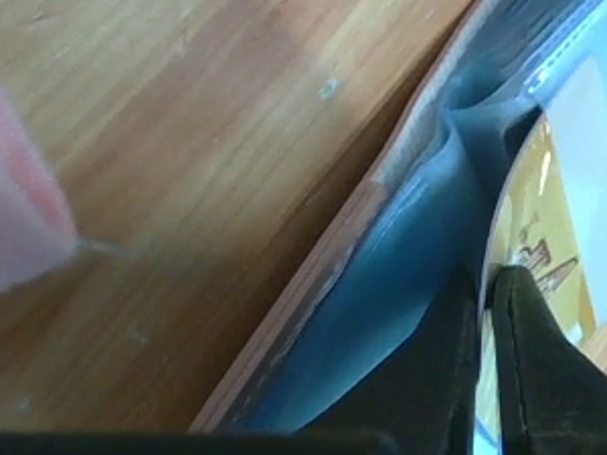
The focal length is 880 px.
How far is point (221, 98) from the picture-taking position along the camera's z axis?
0.355 feet

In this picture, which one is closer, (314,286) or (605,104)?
(314,286)

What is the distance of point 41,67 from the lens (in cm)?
9.1

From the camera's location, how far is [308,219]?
0.425 ft

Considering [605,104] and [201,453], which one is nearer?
[201,453]

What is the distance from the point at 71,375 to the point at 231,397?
2.5cm

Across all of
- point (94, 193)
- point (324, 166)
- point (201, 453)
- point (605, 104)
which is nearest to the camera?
point (201, 453)

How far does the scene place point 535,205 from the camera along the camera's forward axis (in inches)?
5.80

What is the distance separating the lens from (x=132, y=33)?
0.095 metres

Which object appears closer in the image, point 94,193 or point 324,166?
point 94,193

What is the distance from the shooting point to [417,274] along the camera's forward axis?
0.450 feet

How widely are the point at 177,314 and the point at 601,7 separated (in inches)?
3.14

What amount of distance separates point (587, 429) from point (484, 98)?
0.070 meters

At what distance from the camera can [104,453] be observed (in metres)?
0.036

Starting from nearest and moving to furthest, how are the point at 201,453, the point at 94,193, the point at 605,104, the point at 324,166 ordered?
1. the point at 201,453
2. the point at 94,193
3. the point at 324,166
4. the point at 605,104

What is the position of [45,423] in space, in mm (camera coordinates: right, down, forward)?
(-29, 23, 113)

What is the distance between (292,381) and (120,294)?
3.0 cm

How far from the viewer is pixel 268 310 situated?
0.132 metres

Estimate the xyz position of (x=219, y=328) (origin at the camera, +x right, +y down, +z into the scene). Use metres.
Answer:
(-0.011, 0.014, 0.127)

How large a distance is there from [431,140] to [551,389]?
59 millimetres

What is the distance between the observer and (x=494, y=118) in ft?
0.432

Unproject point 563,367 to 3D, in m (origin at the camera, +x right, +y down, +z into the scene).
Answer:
(0.027, 0.015, 0.090)

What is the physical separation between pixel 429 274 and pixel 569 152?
0.113ft
